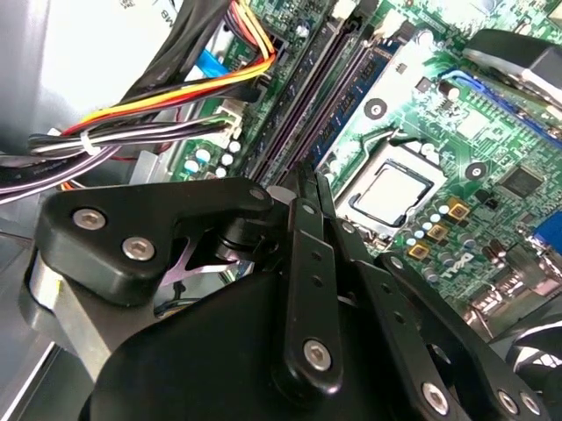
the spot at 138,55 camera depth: 184 mm.
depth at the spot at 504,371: 89 mm.
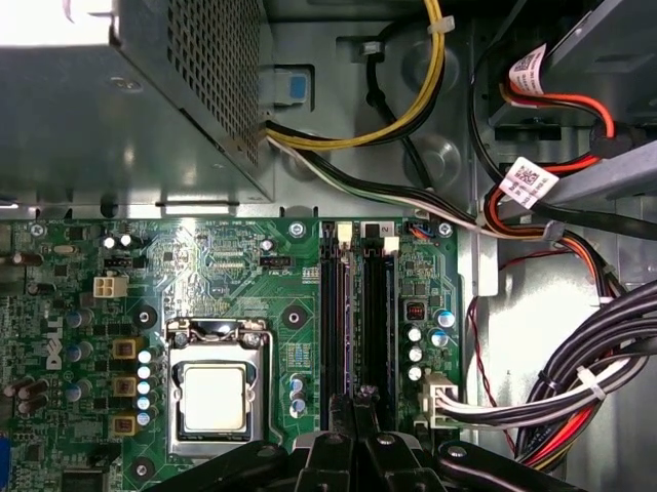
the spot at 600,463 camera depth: 210 mm.
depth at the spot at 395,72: 217 mm.
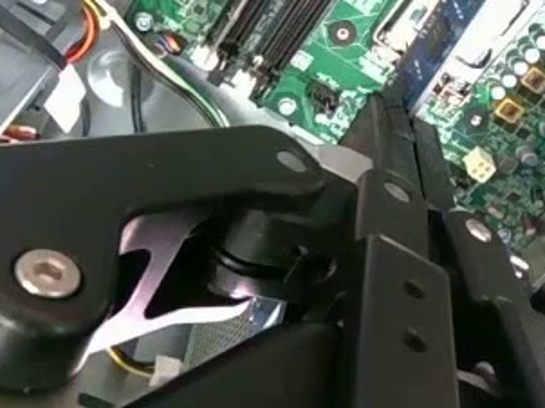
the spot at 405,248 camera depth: 103 mm.
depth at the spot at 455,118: 327 mm.
